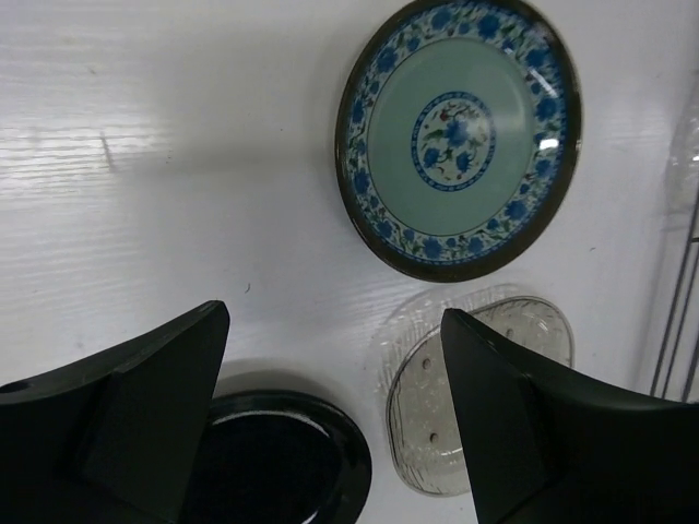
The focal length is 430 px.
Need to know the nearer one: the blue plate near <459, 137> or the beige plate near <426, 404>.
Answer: The blue plate
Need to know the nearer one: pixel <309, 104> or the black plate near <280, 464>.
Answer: Pixel <309, 104>
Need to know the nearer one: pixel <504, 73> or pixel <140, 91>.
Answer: Pixel <140, 91>
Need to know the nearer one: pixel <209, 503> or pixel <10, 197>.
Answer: Pixel <10, 197>
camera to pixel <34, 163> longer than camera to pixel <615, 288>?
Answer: No
